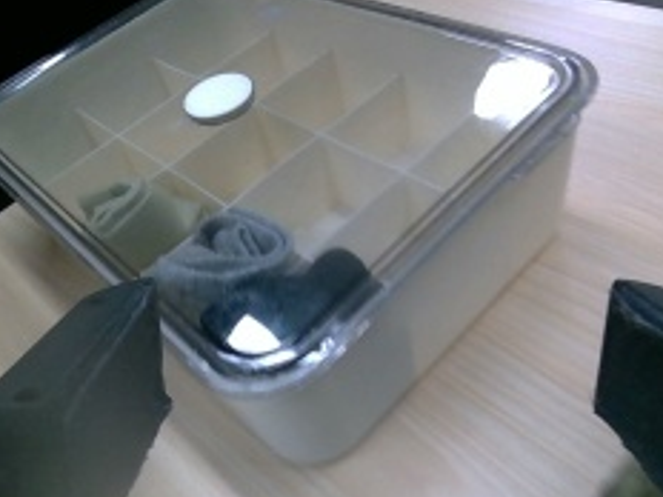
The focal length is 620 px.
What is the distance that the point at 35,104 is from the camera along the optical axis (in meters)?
0.381

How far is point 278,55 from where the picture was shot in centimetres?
42.0

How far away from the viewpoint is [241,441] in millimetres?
264

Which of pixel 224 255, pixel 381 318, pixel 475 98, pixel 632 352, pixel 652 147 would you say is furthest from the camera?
pixel 652 147

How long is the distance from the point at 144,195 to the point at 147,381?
7.83 inches

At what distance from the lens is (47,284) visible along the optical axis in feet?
1.198

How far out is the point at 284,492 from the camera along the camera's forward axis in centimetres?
24.5

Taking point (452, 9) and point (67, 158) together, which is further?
point (452, 9)

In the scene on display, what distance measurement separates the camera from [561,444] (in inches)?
9.25

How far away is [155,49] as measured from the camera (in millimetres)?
420

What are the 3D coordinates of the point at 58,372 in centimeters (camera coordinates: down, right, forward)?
(1.4, -3.1, 6.9)

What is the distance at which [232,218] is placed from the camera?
0.270m

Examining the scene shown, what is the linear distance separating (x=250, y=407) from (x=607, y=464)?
0.133 m

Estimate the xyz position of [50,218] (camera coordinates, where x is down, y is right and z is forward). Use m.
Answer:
(-0.013, -0.127, 0.278)

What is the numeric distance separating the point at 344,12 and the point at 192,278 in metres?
0.196

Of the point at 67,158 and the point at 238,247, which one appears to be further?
the point at 67,158

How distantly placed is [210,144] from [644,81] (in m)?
0.258
